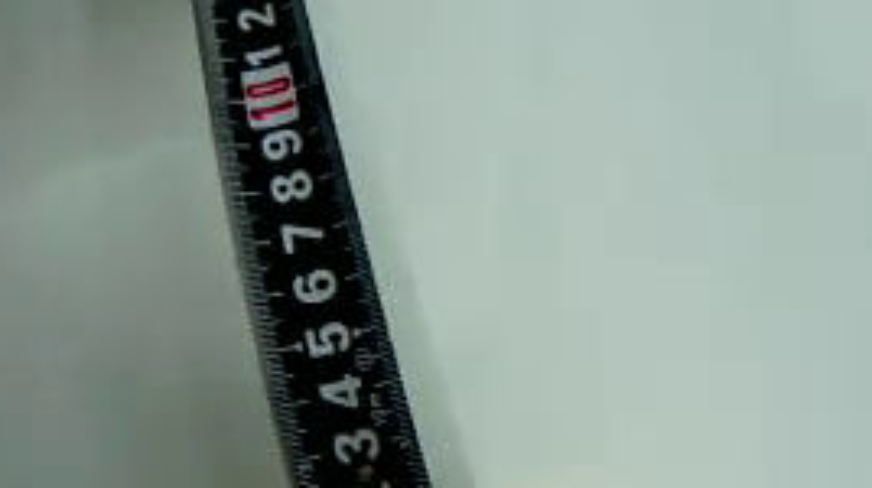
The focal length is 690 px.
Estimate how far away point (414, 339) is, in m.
0.135
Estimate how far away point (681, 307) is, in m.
0.133
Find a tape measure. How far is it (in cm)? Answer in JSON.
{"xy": [336, 385], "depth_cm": 11.8}
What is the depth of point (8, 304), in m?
0.140
